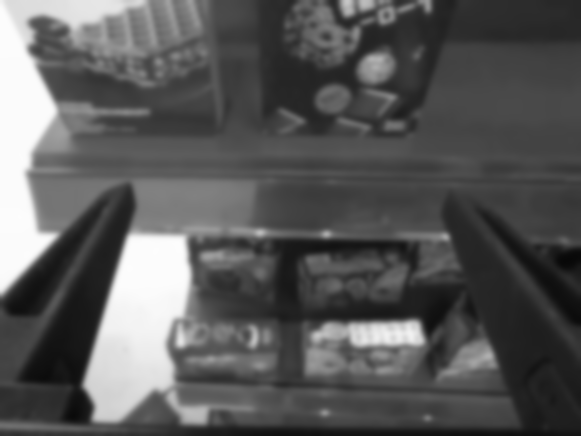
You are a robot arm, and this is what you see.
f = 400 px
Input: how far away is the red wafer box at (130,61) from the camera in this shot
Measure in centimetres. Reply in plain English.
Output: 20.2 cm.
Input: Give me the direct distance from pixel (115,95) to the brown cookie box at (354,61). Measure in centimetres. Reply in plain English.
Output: I'd say 13.1 cm.
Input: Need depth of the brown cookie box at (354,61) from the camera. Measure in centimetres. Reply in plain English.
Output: I'd say 20.8 cm.
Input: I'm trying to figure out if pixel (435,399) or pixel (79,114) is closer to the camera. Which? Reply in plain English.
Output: Pixel (79,114) is the nearer one.
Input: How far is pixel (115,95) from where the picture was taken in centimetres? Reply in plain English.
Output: Its depth is about 21.4 cm.
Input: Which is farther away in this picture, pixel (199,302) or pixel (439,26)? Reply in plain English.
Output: Looks like pixel (199,302).
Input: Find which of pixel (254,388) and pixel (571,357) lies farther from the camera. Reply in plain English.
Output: Looks like pixel (254,388).
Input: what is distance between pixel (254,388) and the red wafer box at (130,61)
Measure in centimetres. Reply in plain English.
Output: Estimated: 44.1 cm.
